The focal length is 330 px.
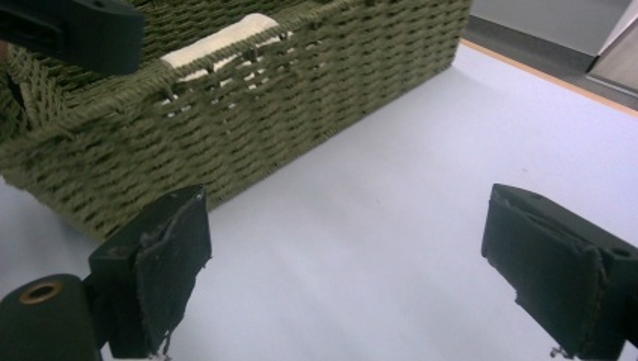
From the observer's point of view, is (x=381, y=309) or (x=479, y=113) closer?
(x=381, y=309)

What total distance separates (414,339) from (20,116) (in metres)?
0.29

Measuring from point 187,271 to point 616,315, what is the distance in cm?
9.0

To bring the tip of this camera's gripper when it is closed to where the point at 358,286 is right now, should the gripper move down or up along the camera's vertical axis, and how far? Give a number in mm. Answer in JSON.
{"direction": "down", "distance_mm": 62}

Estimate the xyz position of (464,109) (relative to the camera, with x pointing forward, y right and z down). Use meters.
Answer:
(0.320, 0.144, -0.071)

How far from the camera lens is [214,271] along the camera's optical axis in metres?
0.23

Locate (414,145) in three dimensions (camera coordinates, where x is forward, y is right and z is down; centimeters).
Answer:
(29.4, 8.7, -3.3)

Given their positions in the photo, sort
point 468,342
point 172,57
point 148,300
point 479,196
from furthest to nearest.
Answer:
point 172,57
point 479,196
point 468,342
point 148,300

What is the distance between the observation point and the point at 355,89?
0.924ft

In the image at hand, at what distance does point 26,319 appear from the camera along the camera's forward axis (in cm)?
5.2

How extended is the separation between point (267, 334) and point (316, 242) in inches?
2.76

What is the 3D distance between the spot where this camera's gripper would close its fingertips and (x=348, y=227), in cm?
13.8

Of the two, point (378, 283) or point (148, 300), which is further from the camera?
point (378, 283)

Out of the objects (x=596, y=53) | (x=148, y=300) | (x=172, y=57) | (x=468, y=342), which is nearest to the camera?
(x=148, y=300)

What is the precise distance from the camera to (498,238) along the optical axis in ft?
0.28

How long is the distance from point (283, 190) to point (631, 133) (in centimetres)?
30.7

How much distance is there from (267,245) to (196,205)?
0.537 ft

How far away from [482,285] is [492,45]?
1.60 m

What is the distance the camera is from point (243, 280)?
0.23m

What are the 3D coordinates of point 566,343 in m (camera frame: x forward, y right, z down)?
(0.068, 0.052, 0.034)

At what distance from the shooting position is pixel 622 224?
0.23 meters

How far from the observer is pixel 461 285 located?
8.38 inches

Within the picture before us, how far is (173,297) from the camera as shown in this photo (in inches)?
2.85

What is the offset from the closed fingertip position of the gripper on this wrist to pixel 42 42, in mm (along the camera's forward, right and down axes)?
(5, -108, -58)

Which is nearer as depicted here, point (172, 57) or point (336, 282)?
point (336, 282)

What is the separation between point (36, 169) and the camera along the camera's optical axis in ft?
0.53

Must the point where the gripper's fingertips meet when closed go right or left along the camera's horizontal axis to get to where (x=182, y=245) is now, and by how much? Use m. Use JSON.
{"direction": "left", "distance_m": 0.041}
